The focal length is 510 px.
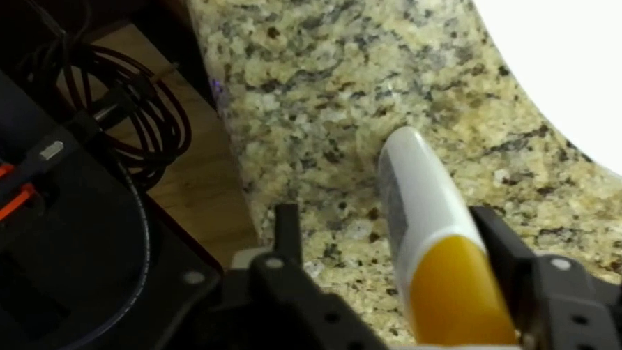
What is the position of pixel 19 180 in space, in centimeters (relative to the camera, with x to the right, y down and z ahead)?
(-18.3, 0.4, 31.6)

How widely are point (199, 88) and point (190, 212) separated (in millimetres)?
338

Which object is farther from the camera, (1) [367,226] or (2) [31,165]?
(2) [31,165]

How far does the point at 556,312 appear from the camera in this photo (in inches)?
3.92

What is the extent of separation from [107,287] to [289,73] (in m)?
0.28

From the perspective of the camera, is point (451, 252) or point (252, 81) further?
point (252, 81)

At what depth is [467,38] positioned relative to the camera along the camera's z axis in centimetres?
20.3

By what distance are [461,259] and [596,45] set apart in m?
0.12

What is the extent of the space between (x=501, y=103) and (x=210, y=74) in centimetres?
12.1

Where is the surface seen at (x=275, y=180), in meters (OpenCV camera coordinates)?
(-0.016, 0.002, 0.227)

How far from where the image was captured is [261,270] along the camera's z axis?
120 millimetres

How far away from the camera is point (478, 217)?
16.1cm

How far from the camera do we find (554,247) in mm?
246

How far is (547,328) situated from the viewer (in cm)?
9.6

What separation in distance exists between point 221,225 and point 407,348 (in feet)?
3.99

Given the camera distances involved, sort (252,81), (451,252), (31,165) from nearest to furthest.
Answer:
(451,252) < (252,81) < (31,165)

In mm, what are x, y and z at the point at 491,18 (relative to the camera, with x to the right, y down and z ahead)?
(70, -61, 200)

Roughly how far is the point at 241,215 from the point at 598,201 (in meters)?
1.09

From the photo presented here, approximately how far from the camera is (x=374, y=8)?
19.7 centimetres

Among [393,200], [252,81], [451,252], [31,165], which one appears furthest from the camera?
[31,165]

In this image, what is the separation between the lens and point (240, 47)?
0.20 meters

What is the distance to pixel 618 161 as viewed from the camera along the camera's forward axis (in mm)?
230

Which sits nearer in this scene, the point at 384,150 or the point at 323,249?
the point at 384,150
